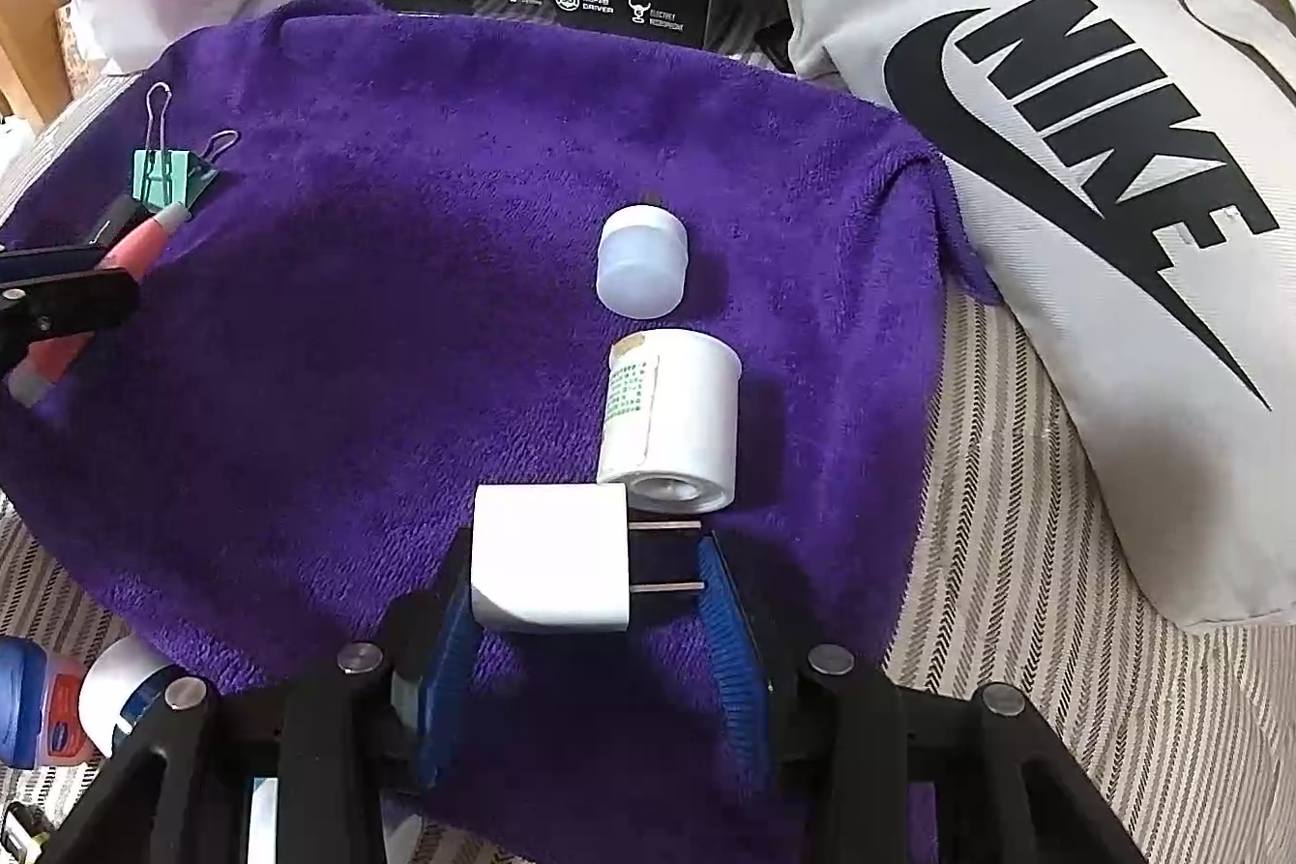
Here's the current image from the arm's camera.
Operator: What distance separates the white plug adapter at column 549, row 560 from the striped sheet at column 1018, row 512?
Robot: approx. 13.1 centimeters
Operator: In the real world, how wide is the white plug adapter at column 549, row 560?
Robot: approx. 2.8 centimeters
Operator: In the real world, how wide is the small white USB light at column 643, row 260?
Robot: approx. 2.3 centimeters
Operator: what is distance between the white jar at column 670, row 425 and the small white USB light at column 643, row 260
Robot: approx. 4.7 centimeters
